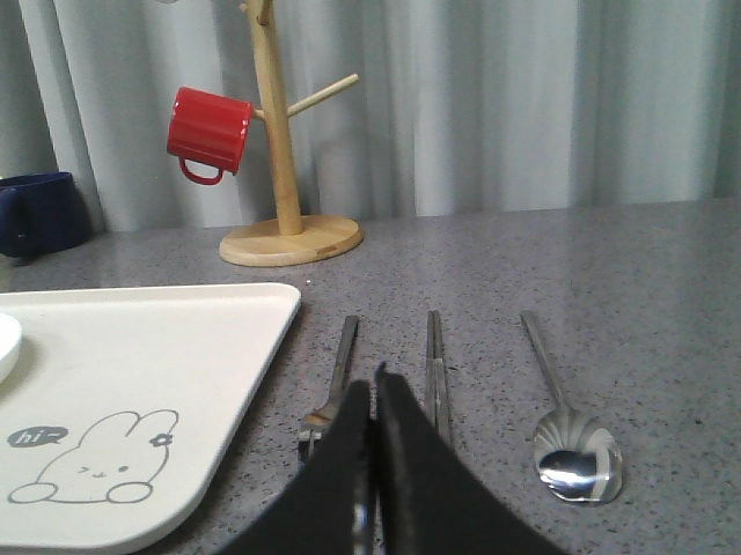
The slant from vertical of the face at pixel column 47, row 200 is 2 degrees.
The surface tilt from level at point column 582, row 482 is 27 degrees.
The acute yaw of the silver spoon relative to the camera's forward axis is 3 degrees.
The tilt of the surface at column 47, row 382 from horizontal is 0 degrees.
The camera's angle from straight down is 69 degrees.
